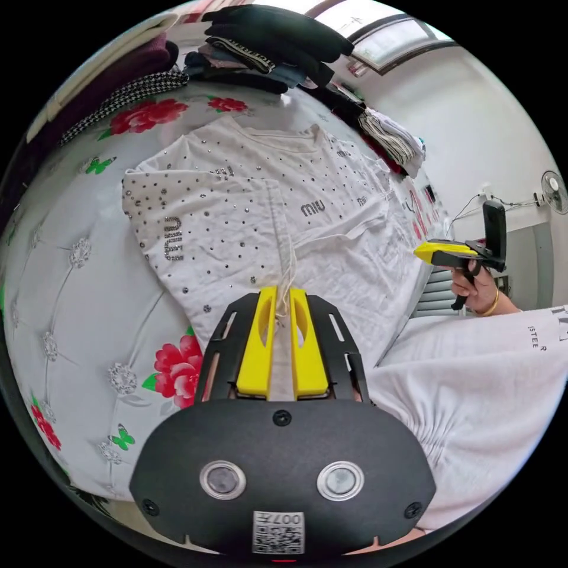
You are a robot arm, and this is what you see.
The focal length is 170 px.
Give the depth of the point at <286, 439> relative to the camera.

Approximately 4.0 cm

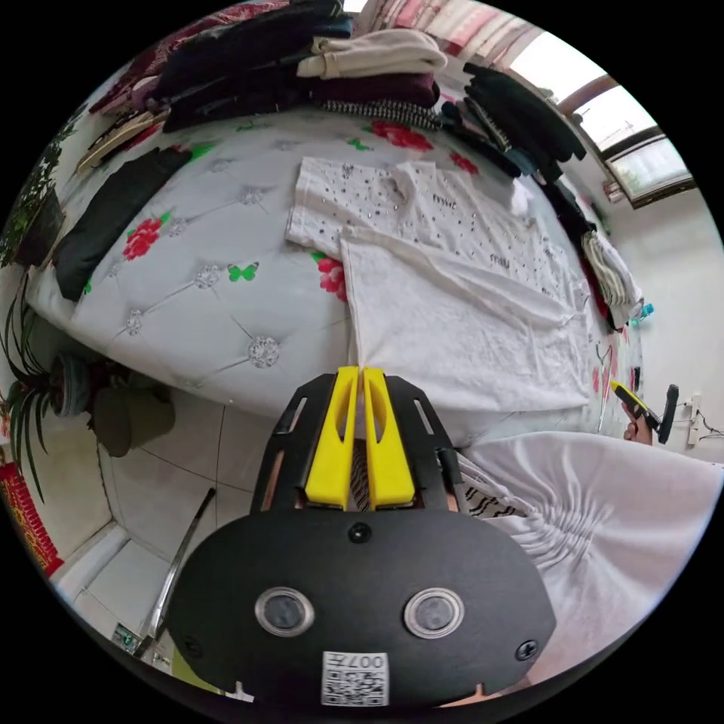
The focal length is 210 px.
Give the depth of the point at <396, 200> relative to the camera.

Approximately 26.2 cm

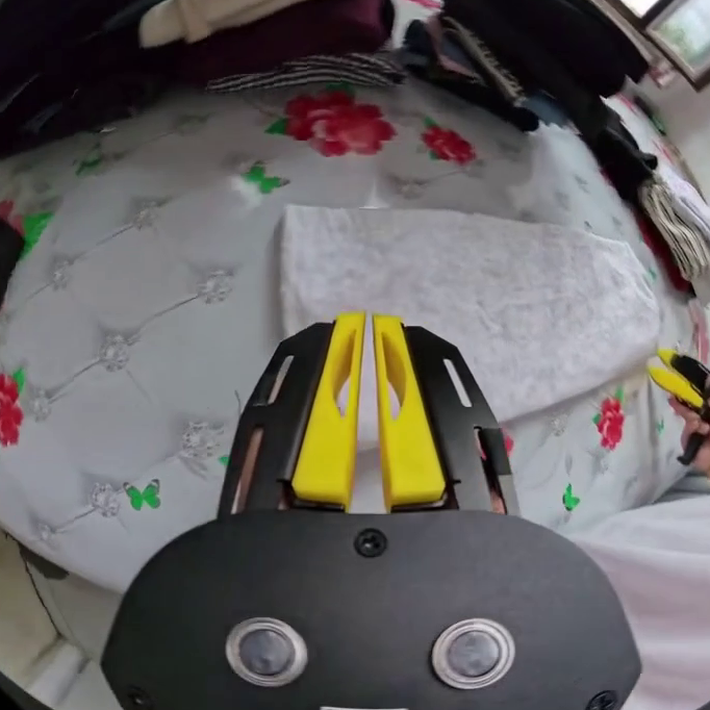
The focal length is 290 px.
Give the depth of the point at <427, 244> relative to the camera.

Approximately 29.7 cm

